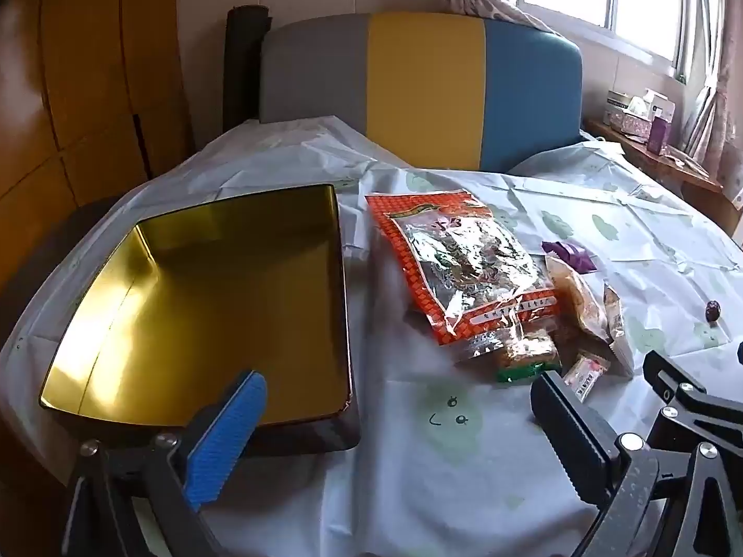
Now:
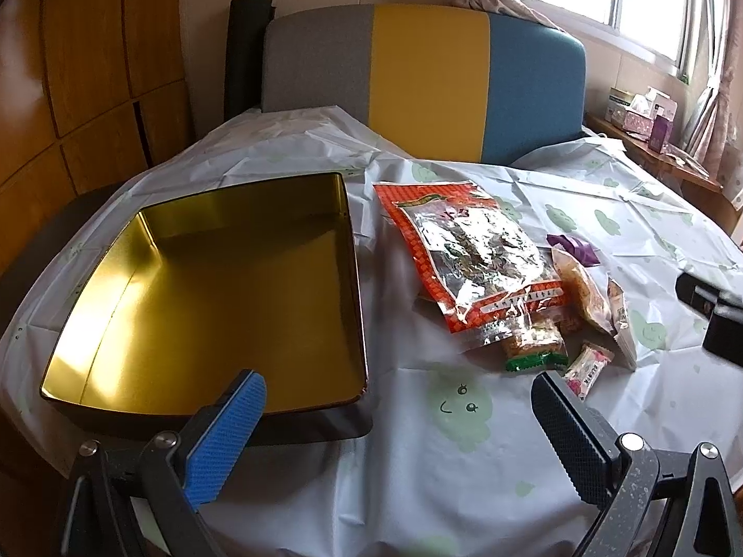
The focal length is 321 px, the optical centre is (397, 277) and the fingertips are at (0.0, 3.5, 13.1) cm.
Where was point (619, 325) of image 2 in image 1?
[615, 333]
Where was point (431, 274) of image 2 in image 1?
[421, 285]
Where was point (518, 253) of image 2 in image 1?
[510, 262]
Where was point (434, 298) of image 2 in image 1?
[423, 309]
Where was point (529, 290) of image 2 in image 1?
[520, 300]
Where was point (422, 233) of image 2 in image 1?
[412, 244]
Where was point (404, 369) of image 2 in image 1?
[394, 381]
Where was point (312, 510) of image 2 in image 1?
[299, 520]
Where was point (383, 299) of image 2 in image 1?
[374, 311]
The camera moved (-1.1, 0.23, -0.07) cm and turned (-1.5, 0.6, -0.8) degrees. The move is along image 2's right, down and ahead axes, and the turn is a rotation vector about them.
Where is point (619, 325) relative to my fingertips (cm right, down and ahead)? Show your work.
Match in image 1: (615, 333)
Lens distortion: too large to triangulate
Depth ≈ 22.5 cm
Right of the camera ≈ 19.0 cm
Down from the camera ≈ 4.1 cm
From the fingertips = (right, down, depth) - fingertips = (19.0, 4.1, 22.5) - (0.0, 3.5, 13.1) = (19.0, 0.6, 9.4) cm
If I closed now, would that point be between the fingertips? no
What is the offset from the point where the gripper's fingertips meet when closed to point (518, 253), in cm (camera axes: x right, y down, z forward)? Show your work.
Match in image 1: (510, 262)
Lens distortion: too large to triangulate
Depth ≈ 27.3 cm
Right of the camera ≈ 10.8 cm
Down from the camera ≈ -2.1 cm
From the fingertips = (right, down, depth) - fingertips = (10.8, -2.1, 27.3) - (0.0, 3.5, 13.1) = (10.8, -5.6, 14.2) cm
If I closed now, would that point be between the fingertips? no
